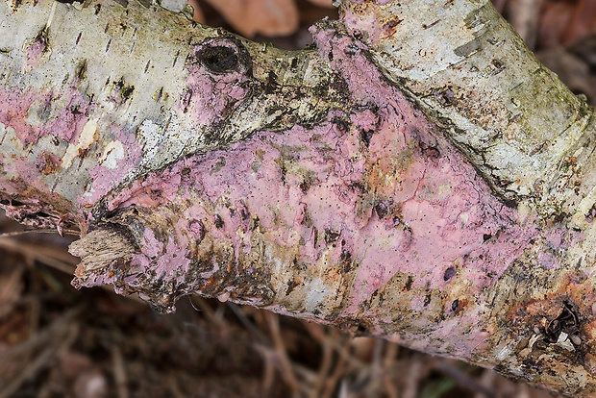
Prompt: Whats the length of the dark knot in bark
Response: 1.4 centimeters

